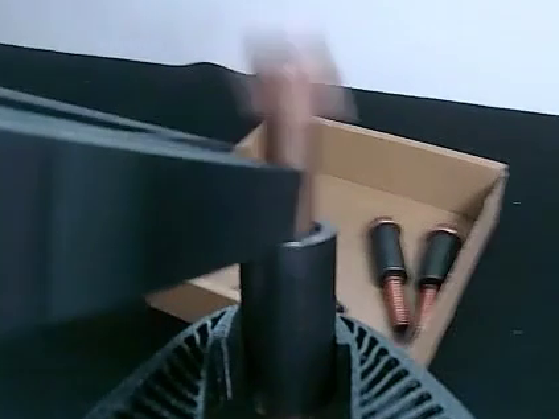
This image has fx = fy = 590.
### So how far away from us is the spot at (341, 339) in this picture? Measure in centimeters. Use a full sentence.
The distance from the camera to the spot at (341, 339) comes out to 12.0 cm.

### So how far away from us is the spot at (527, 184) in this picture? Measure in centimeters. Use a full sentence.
The distance from the camera to the spot at (527, 184) comes out to 39.6 cm.

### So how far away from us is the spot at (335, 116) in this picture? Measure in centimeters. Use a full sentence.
The distance from the camera to the spot at (335, 116) comes out to 48.7 cm.

